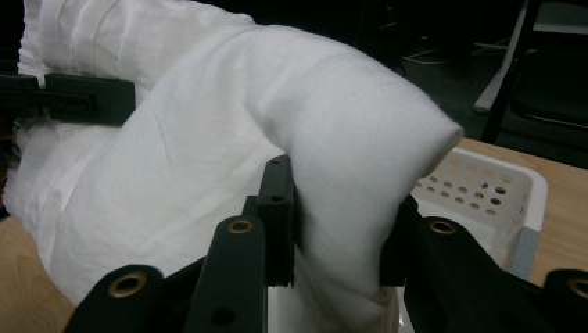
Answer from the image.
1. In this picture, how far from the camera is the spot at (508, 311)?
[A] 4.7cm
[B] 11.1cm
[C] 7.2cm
A
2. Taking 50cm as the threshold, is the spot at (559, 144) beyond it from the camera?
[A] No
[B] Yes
B
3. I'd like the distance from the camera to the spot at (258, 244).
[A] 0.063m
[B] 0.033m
A
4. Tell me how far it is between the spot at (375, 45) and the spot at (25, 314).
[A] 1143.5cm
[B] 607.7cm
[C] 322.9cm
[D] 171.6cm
D
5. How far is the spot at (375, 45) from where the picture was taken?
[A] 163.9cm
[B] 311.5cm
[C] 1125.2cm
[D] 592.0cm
A
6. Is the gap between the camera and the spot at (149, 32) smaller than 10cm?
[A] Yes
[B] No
B
